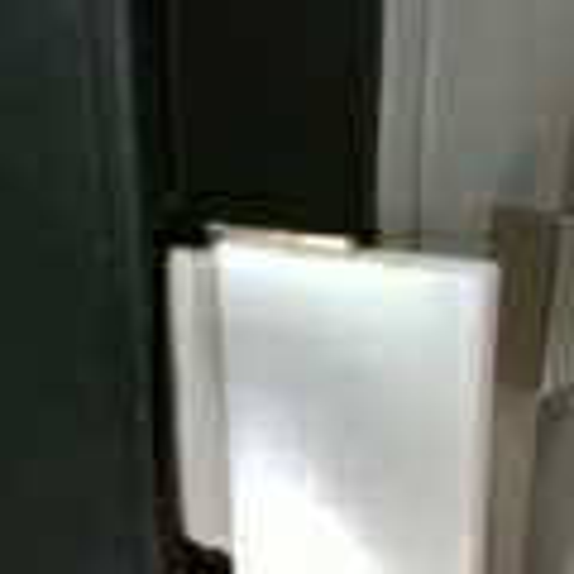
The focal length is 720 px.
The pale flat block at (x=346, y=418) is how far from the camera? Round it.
8 cm
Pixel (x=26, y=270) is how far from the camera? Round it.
10 cm
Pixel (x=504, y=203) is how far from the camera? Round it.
14 cm
